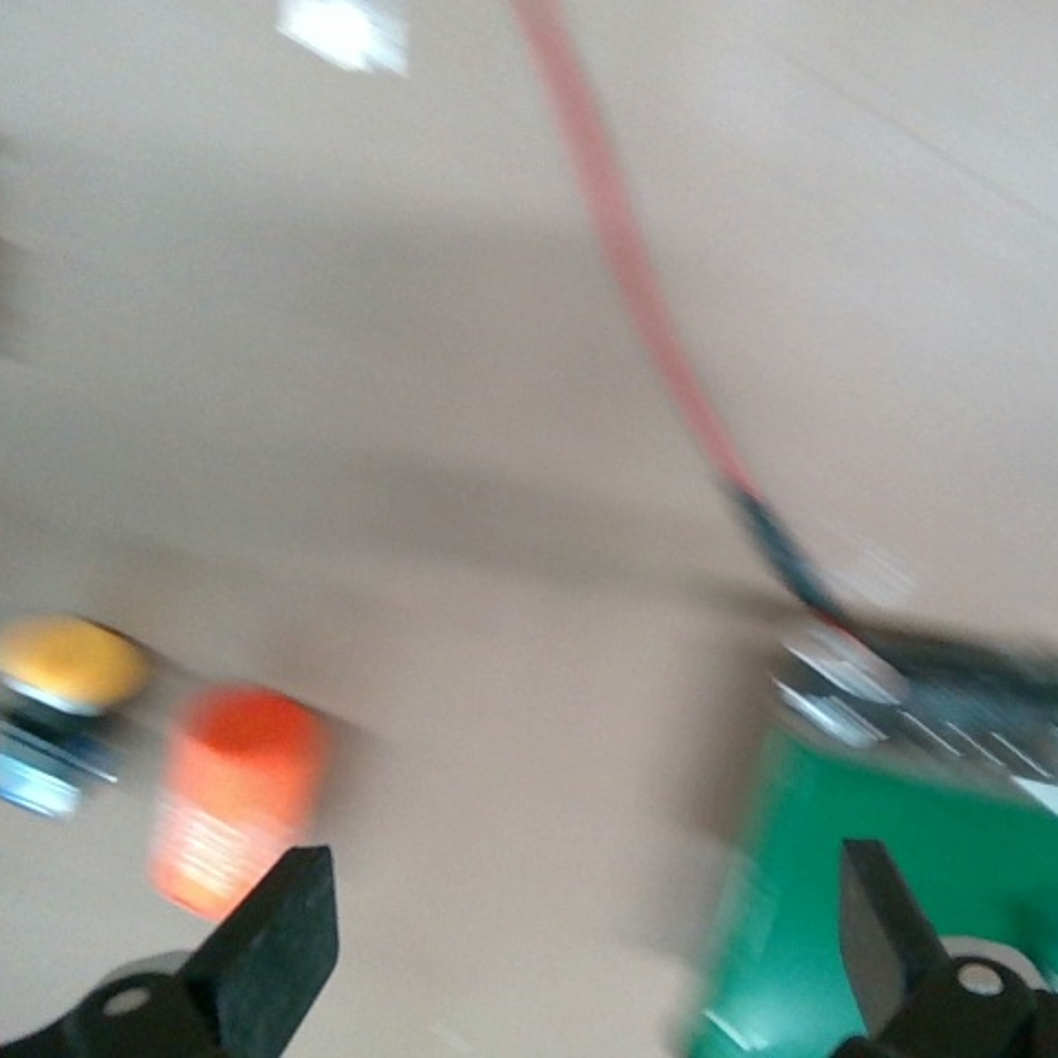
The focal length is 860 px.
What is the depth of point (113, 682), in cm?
34.1
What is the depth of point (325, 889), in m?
0.146
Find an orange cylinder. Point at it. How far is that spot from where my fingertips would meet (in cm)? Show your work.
Where the fingertips would meet: at (592, 861), depth ≈ 16.4 cm
Orange cylinder: at (250, 748), depth ≈ 32.4 cm
Forward = object depth − fingertip depth = 32.4 − 16.4 = 16.0 cm
Right of the fingertips ≈ -14.1 cm
Down from the fingertips ≈ 1.8 cm
Distance = √(forward² + right² + down²) = √(16.0² + (-14.1)² + 1.8²) = 21.4 cm
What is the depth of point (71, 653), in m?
0.335
